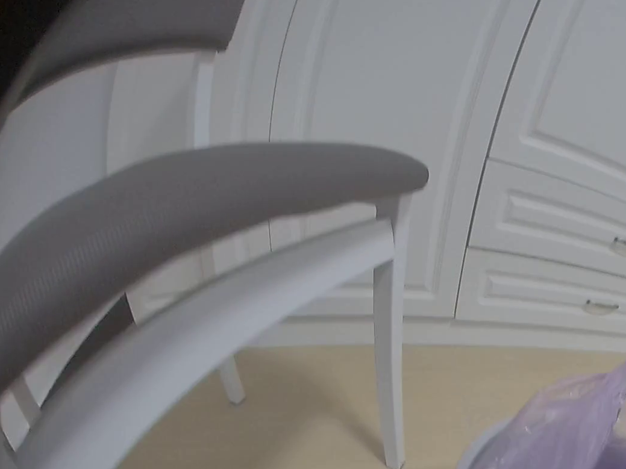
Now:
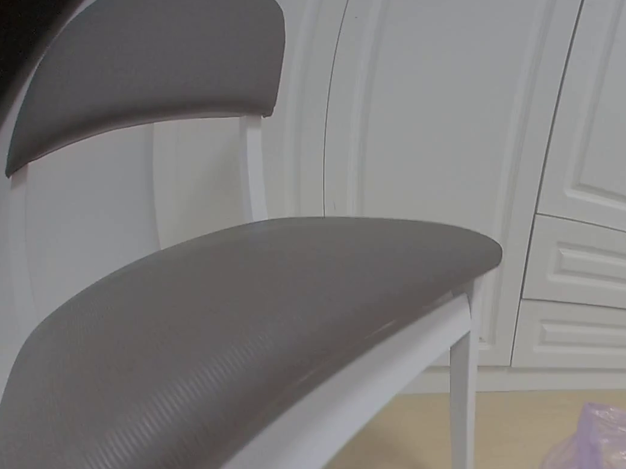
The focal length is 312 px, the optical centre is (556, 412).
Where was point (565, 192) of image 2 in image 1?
[520, 138]
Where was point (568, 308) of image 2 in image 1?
[516, 260]
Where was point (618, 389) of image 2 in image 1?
[566, 349]
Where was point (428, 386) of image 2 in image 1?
[365, 335]
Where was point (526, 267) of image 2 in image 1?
[474, 213]
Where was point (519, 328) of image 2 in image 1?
[464, 278]
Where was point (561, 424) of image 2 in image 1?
[504, 379]
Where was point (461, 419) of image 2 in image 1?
[386, 357]
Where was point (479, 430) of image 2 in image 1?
[417, 382]
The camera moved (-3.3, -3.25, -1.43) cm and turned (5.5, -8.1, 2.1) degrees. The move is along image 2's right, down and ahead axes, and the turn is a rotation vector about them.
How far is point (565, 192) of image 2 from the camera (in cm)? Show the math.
In image 1: (520, 138)
Lens distortion: too large to triangulate
Depth ≈ 53.8 cm
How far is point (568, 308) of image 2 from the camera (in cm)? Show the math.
In image 1: (516, 260)
Lens distortion: too large to triangulate
Depth ≈ 71.7 cm
